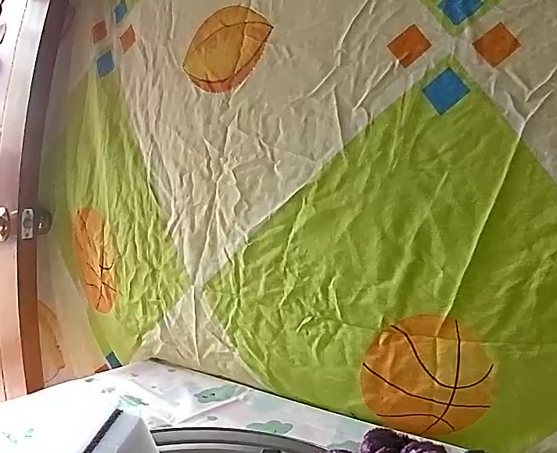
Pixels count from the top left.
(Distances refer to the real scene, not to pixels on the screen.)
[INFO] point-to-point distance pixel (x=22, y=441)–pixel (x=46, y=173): 55 cm
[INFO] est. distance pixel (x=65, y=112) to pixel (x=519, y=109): 74 cm
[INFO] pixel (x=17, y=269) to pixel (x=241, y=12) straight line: 59 cm
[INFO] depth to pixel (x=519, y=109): 40 cm
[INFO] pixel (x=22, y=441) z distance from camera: 43 cm
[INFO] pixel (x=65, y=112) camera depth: 81 cm
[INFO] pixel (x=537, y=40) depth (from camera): 39 cm
